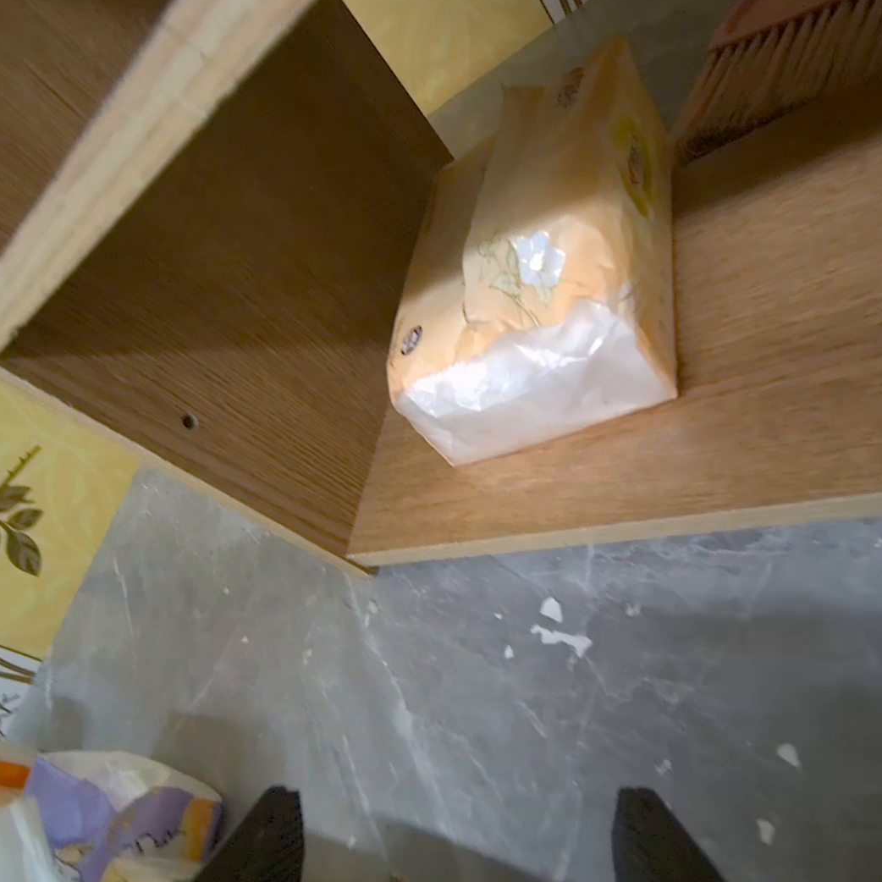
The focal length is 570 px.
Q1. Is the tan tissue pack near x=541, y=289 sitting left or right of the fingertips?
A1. right

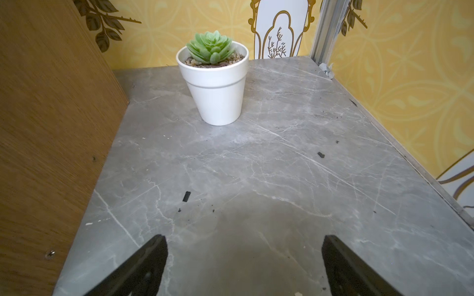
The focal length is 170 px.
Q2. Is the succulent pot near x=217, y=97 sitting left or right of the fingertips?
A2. left

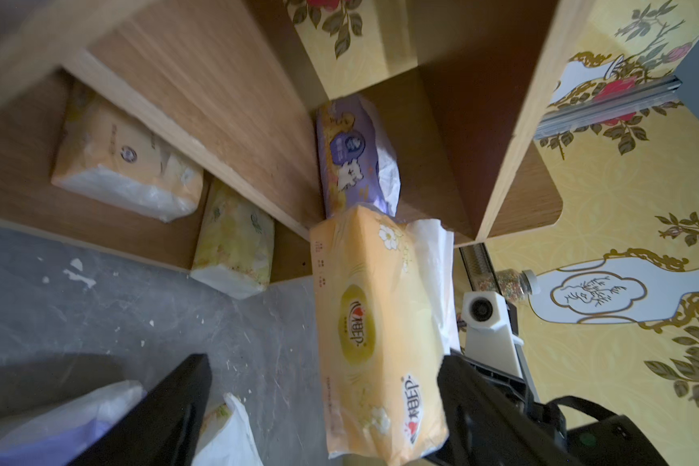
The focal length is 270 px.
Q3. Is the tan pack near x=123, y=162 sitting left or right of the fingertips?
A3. left

